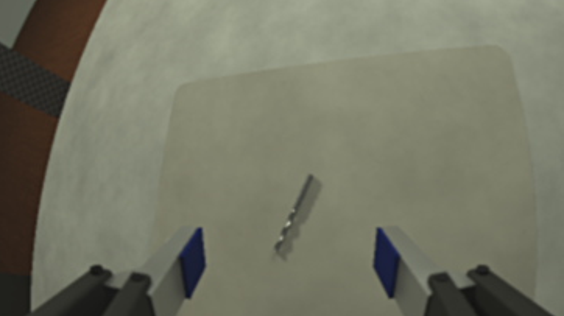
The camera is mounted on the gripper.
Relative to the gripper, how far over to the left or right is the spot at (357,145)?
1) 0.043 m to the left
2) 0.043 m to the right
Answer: 2
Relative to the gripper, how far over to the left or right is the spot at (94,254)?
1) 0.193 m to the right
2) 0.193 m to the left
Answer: 2
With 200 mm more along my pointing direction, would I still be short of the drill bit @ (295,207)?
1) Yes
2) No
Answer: 2
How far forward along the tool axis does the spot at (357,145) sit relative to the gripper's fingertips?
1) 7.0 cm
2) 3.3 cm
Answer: 1
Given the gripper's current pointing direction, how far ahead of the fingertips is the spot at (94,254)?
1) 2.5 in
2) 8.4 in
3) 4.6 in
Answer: 3
